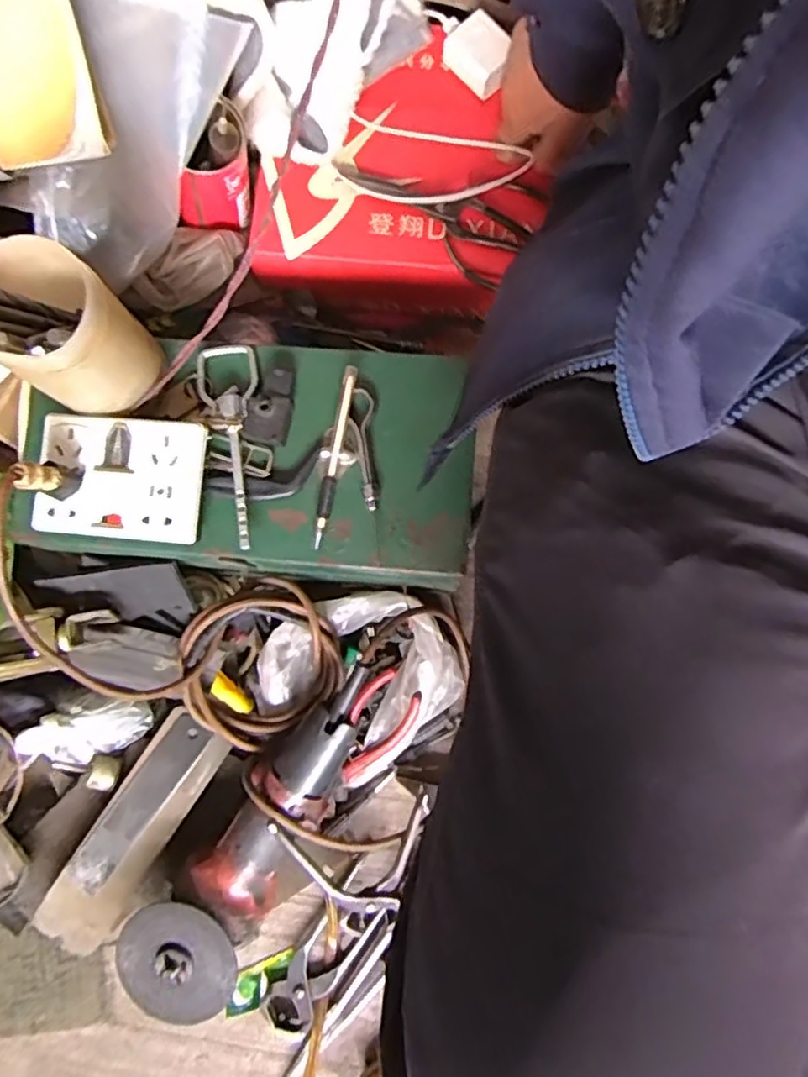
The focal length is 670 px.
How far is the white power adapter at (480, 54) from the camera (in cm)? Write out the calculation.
Edge pixels: (447, 34), (500, 84)
Physical size ~ 6.2 cm
Size in the image = sqrt((500 - 447)**2 + (84 - 34)**2) = 73 px
Depth = focal length * physical size / size in the image = 670 * 6.2 / 73 = 56.9 cm
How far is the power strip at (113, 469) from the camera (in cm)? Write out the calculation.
Edge pixels: (39, 462), (203, 478)
Physical size ~ 11.4 cm
Size in the image = sqrt((203 - 39)**2 + (478 - 462)**2) = 165 px
Depth = focal length * physical size / size in the image = 670 * 11.4 / 165 = 46.3 cm
